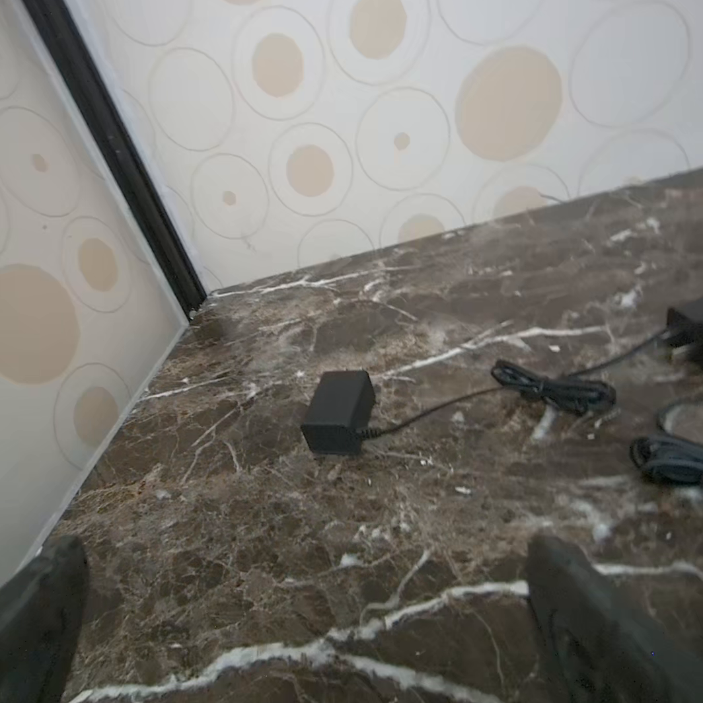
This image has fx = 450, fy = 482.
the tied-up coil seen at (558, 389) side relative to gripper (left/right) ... right
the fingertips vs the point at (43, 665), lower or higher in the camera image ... higher
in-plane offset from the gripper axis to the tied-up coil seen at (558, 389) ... right: 0.14 m, down: 0.06 m
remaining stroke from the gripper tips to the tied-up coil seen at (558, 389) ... 0.14 m
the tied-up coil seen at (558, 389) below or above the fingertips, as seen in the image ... above
